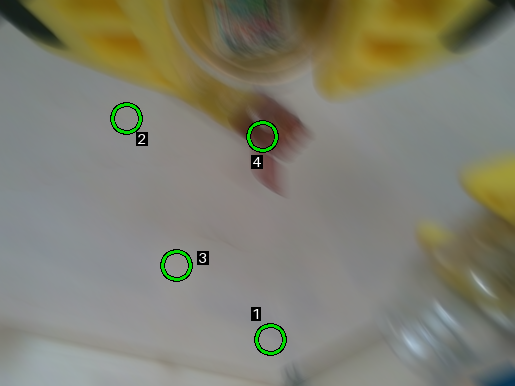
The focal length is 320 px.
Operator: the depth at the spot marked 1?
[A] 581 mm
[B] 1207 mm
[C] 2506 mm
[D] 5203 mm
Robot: [A]
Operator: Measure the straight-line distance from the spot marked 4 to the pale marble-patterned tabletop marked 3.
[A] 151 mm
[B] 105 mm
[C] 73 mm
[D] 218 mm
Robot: [D]
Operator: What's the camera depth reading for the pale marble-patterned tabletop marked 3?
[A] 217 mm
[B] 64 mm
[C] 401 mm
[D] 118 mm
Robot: [C]
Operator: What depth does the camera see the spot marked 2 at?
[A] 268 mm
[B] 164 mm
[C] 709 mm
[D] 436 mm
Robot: [A]
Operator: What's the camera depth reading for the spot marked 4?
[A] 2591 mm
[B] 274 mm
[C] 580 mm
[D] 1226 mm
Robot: [B]
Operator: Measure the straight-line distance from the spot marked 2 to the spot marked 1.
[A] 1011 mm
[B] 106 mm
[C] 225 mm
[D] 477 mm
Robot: [D]
